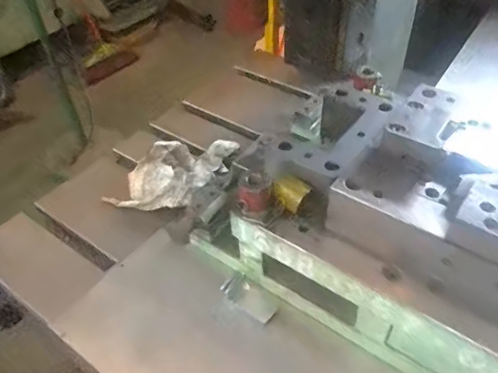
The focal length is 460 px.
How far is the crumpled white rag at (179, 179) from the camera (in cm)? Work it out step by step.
Endpoints: (101, 198), (239, 144)
Real size ≈ 25.8 cm
Apparent size = √((239 − 101)² + (198 − 144)²) = 148 px
Distance = focal length × real size ÷ apparent size = 460 × 25.8 ÷ 148 = 80.2 cm
